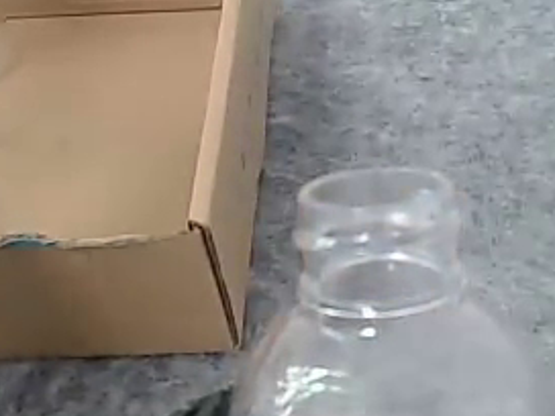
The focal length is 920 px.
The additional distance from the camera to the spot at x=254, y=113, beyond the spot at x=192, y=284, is 0.067 metres.
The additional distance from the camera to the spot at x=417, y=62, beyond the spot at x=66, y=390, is 0.082 metres.
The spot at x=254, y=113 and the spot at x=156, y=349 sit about 0.086 metres from each other.
